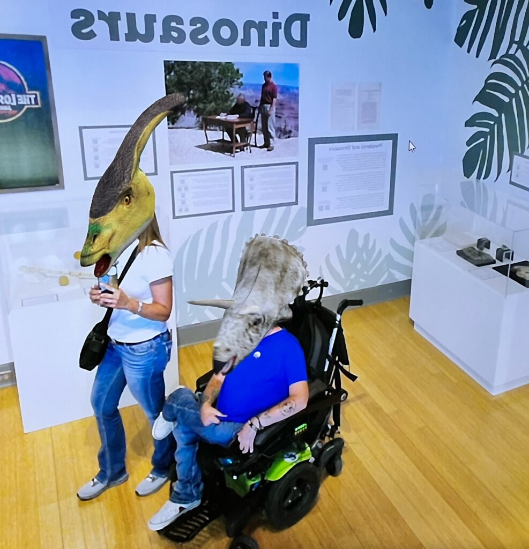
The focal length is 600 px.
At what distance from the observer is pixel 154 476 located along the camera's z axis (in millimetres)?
2545

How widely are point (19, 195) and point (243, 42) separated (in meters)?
1.42

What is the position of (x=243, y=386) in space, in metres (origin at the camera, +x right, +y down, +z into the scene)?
(-0.07, 0.39, 2.06)

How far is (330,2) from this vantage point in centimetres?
336

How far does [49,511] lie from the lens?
2441 millimetres

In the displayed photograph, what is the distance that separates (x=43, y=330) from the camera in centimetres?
273

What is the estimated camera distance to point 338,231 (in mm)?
3916

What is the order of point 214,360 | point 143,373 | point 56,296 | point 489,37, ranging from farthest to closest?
point 489,37
point 56,296
point 143,373
point 214,360

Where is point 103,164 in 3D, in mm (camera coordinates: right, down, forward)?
(-841, -571, 3127)

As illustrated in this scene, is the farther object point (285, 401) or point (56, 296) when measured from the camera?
point (56, 296)

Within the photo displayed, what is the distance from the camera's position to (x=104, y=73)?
2.97 metres

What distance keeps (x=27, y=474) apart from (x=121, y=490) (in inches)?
17.8

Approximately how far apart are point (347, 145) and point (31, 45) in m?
1.86

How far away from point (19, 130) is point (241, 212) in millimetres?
1288

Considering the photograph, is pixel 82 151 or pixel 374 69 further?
pixel 374 69

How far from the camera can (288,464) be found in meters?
2.22

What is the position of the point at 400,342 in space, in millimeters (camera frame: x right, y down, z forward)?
(841, 424, 3719)

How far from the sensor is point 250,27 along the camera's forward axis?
3207 millimetres

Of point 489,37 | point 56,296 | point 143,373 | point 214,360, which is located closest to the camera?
point 214,360

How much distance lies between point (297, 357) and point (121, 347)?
65cm

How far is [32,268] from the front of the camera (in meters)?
2.81

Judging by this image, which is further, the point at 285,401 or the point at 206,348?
the point at 206,348

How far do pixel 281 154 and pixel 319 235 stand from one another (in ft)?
2.02
